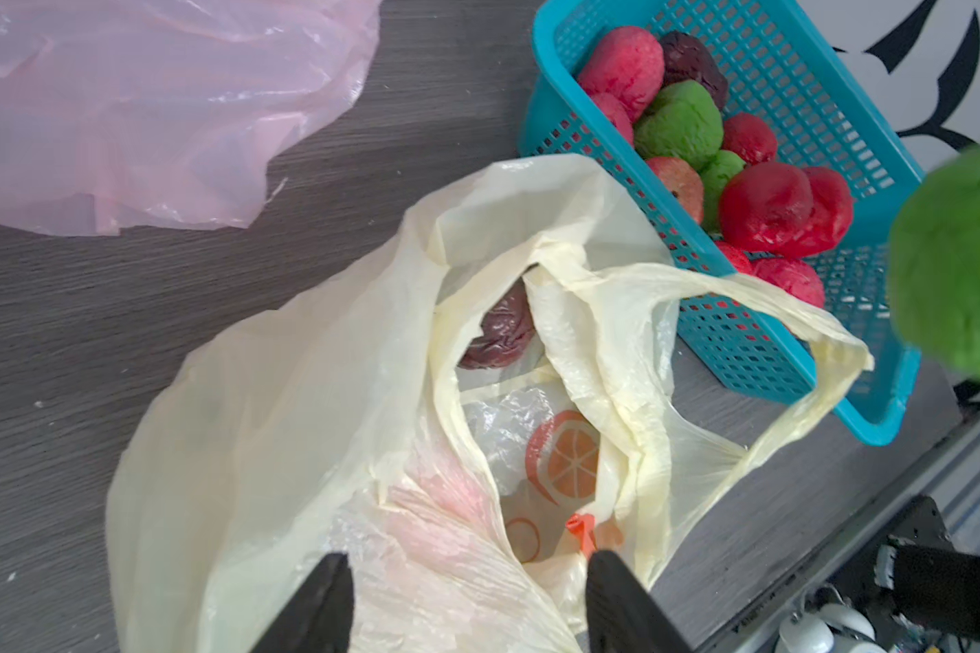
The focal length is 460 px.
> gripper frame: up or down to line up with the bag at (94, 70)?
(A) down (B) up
(B)
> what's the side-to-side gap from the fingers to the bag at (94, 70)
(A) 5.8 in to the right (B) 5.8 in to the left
(B)
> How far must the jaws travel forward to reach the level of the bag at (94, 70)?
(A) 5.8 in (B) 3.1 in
(A)
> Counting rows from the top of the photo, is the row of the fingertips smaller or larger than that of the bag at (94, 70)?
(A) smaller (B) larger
(B)
